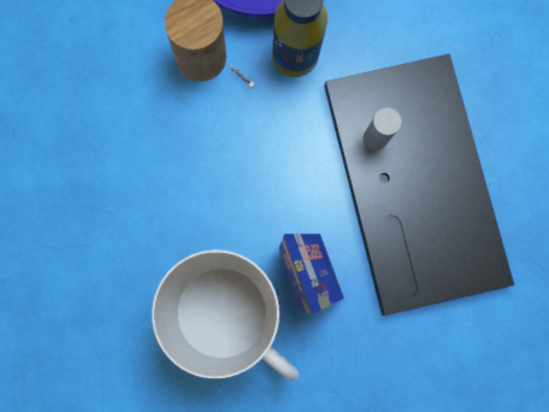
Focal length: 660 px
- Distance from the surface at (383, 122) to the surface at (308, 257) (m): 0.13 meters
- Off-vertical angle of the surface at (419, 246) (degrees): 90 degrees
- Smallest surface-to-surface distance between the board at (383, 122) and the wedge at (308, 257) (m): 0.03 meters
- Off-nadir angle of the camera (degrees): 9 degrees
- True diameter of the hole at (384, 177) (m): 0.01 meters
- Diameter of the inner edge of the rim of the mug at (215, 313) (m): 0.09 meters
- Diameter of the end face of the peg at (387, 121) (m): 0.02 meters
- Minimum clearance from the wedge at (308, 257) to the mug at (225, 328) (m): 0.02 meters
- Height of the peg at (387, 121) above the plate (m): 0.05 meters
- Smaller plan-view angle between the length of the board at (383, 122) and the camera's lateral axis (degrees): 77 degrees
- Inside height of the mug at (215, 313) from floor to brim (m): 0.09 meters
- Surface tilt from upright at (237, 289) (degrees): 90 degrees
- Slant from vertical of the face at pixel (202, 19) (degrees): 90 degrees
